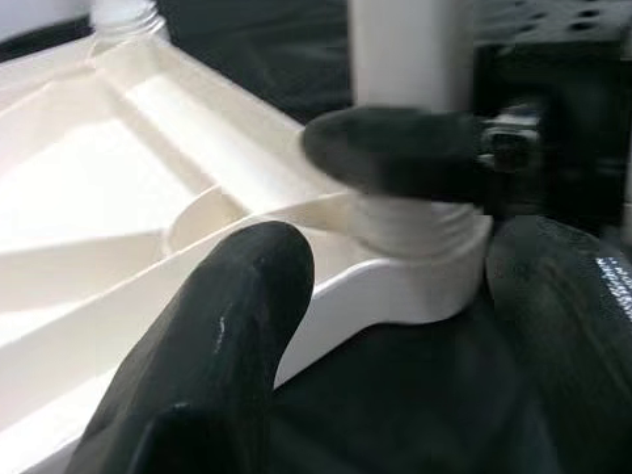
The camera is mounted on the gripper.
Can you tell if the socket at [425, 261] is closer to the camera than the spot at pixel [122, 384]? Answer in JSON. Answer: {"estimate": false}
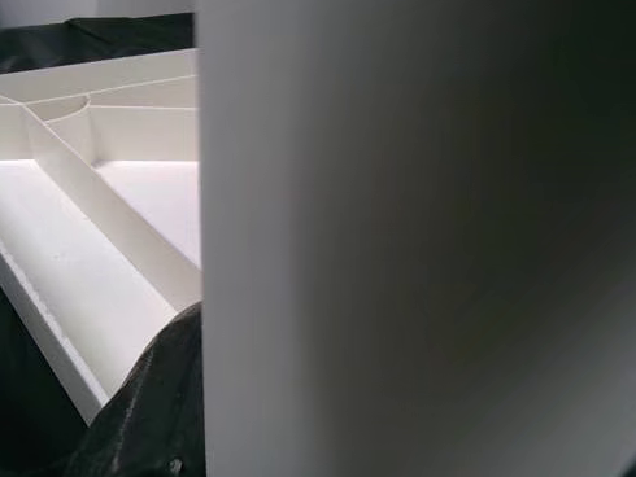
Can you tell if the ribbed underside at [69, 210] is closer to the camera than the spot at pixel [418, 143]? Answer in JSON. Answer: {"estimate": false}
